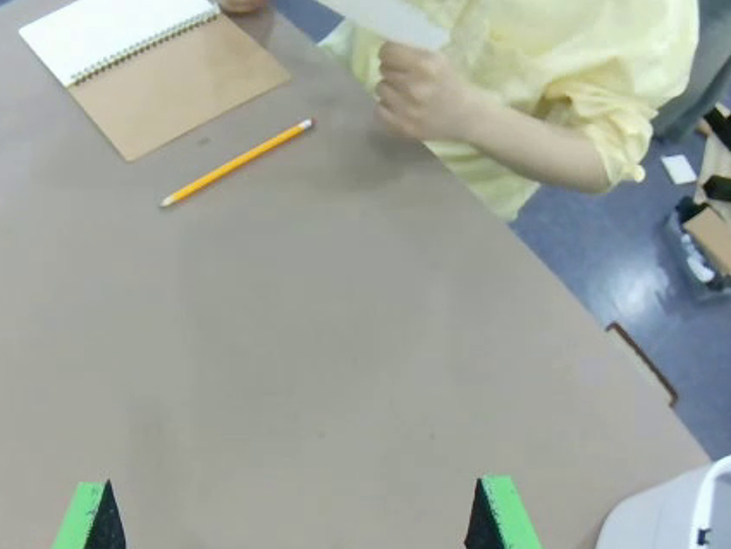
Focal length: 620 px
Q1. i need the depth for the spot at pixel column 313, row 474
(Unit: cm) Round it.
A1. 46 cm

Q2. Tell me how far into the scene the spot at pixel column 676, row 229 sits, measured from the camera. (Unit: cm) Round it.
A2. 181 cm

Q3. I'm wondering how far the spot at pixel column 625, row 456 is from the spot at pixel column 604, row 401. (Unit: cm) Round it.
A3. 5 cm

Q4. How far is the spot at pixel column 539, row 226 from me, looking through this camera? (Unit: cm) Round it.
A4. 178 cm

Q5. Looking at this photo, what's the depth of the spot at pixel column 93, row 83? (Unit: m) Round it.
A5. 0.61 m

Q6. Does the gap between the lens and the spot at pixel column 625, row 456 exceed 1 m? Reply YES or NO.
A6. NO

